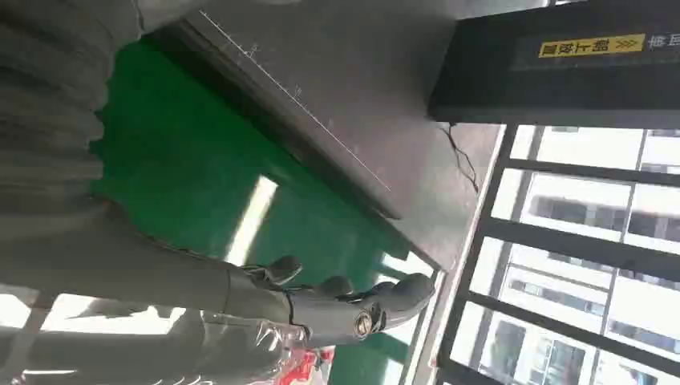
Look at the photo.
**Question:** What is the depth value of the point at (425,262)? Measure in mm. No need to be exact.
**Answer:** 704 mm

**Question:** depth of the point at (507,156)
Measure in mm. No need to be exact.
**Answer:** 2966 mm

**Question:** Give me the depth of the point at (334,47). Measure in mm. No need to be exact.
**Answer:** 316 mm

